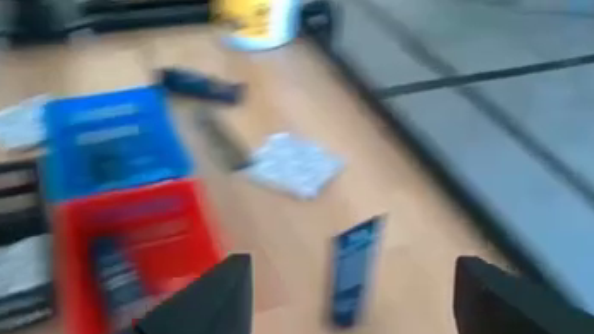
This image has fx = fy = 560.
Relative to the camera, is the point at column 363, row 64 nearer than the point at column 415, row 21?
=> Yes
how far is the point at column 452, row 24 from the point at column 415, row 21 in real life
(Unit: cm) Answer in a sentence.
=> The estimated distance from the point at column 452, row 24 to the point at column 415, row 21 is 20.8 centimeters.
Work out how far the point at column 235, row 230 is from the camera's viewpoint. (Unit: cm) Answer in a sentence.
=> From where the picture was taken, the point at column 235, row 230 is about 51.6 centimeters away.
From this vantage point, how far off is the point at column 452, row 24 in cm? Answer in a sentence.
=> As far as I can tell, the point at column 452, row 24 is 300.2 centimeters from the camera.
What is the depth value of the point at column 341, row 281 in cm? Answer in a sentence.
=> The point at column 341, row 281 appears at a camera distance of 40.3 centimeters.
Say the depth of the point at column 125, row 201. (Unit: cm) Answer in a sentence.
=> From the lens, the point at column 125, row 201 is about 46.2 centimeters away.
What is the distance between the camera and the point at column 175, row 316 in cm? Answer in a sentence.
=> The depth of the point at column 175, row 316 is 7.7 centimeters.
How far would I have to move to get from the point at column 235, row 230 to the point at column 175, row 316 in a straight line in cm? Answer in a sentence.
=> The segment joining the point at column 235, row 230 and the point at column 175, row 316 has a length of 44.3 centimeters.
